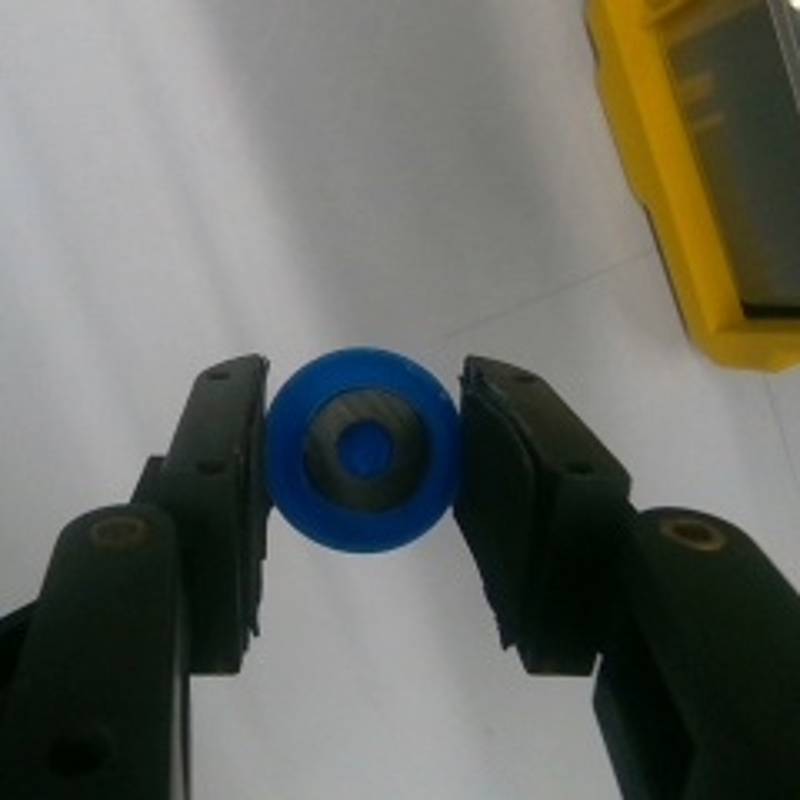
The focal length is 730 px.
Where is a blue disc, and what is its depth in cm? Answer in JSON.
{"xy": [351, 375], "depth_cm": 8.9}
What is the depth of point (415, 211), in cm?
29.4
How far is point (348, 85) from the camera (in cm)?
28.5
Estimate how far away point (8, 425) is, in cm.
28.3
